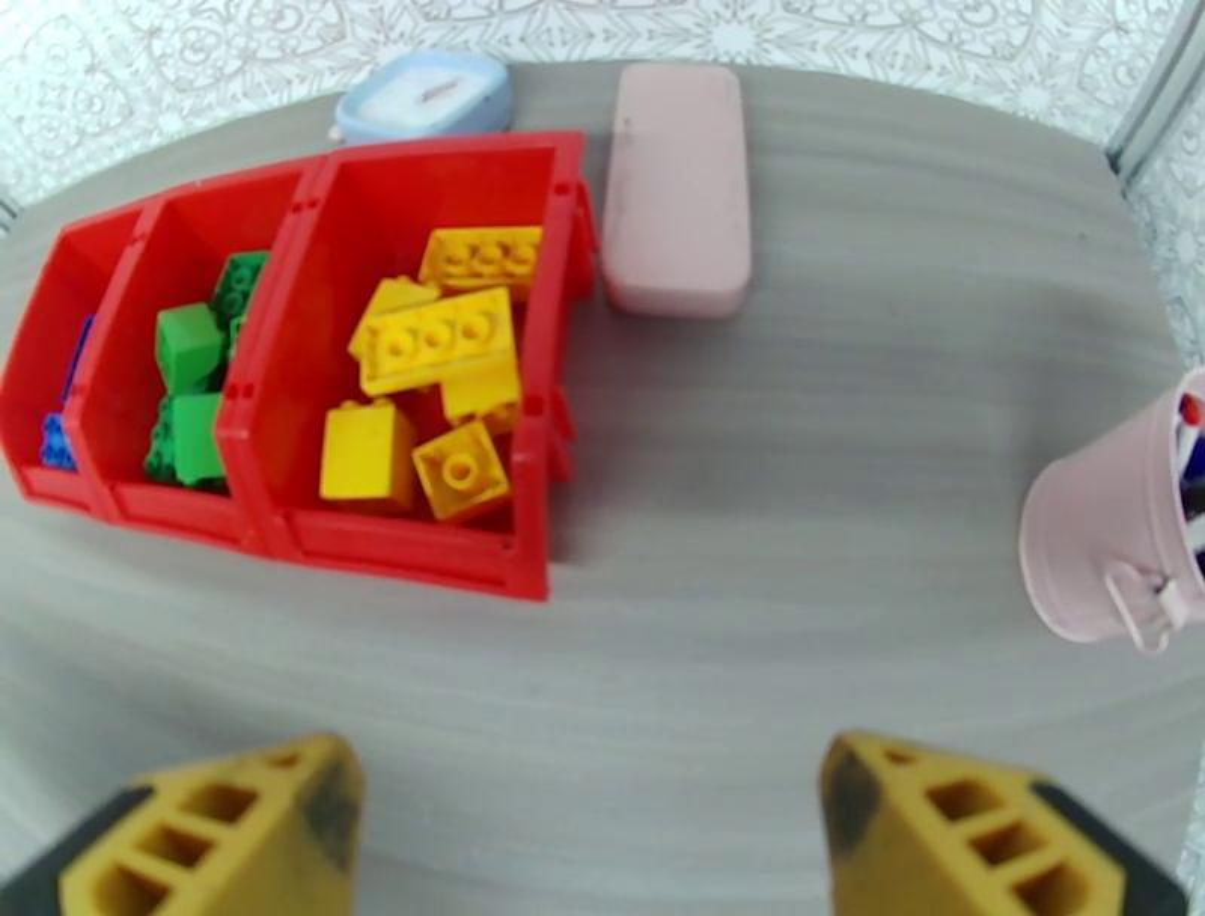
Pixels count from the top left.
the yellow lego located at <461, 475> est. width = 33mm
lens-to-yellow lego located at <461, 475> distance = 256mm
Euclidean the yellow brick located at <416, 348>–the yellow lego located at <461, 475> = 55mm
